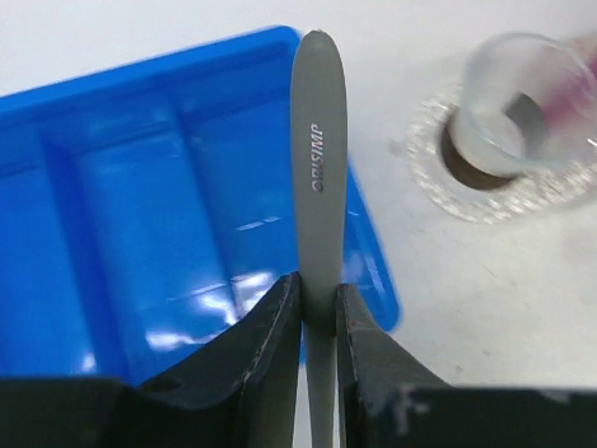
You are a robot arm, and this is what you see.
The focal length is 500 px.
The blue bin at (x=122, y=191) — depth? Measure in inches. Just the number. 14.5
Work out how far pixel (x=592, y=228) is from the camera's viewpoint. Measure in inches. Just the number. 15.0
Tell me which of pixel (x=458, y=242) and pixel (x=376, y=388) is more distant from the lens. pixel (x=458, y=242)
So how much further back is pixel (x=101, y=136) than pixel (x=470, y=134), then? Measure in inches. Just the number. 3.0
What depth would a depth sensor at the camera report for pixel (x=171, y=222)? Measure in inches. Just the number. 14.4
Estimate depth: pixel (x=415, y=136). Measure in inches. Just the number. 15.4
